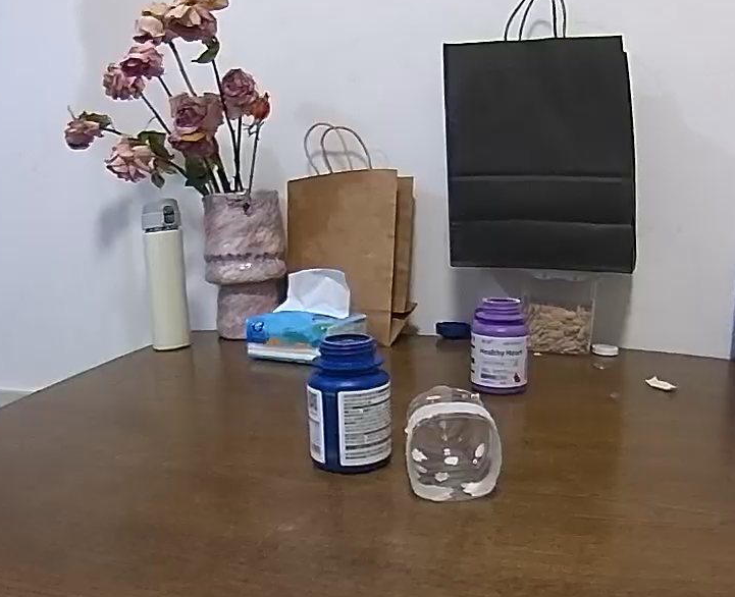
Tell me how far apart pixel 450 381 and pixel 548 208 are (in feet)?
0.907

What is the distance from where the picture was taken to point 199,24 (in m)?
0.752

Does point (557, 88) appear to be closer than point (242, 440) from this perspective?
No

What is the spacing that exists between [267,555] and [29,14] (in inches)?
53.92

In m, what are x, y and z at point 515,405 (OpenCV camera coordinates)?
(0.153, 0.107, 0.627)

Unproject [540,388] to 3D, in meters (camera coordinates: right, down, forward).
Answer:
(0.195, 0.096, 0.682)

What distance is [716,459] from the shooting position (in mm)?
468

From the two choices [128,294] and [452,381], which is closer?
[452,381]

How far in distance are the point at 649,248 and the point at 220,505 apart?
752 millimetres

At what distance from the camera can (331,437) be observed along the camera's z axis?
0.459 metres

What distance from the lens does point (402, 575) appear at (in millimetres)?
322

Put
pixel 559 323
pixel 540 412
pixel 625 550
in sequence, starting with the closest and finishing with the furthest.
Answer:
pixel 625 550 < pixel 540 412 < pixel 559 323

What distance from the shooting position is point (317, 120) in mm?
1023

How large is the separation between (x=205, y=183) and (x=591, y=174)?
0.583m

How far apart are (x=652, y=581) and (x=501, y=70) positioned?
69.8 cm

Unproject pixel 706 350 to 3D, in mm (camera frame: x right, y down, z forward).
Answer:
(529, 56, 879)

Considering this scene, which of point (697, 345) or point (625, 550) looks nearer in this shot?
point (625, 550)

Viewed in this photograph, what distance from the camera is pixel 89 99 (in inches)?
45.49

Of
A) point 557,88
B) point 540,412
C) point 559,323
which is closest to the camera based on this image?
point 540,412

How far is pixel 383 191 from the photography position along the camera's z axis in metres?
0.934

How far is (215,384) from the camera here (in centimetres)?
74.0

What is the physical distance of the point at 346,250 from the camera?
95.8cm

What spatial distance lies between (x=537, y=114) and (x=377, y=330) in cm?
38.9
